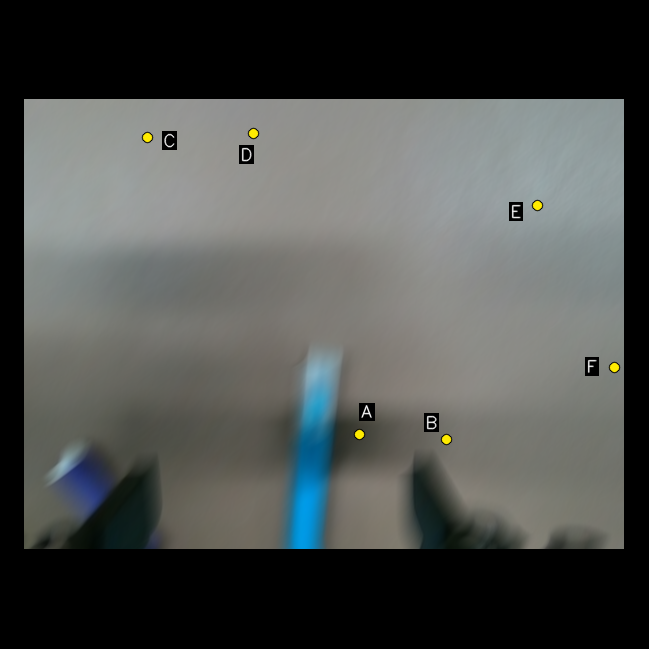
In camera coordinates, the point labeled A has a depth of 0.205 meters.
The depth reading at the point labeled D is 0.180 meters.
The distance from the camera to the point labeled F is 0.187 meters.
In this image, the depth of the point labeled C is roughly 0.185 meters.
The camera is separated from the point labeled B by 0.201 meters.
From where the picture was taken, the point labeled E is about 0.176 meters away.
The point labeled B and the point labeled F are 0.077 meters apart.
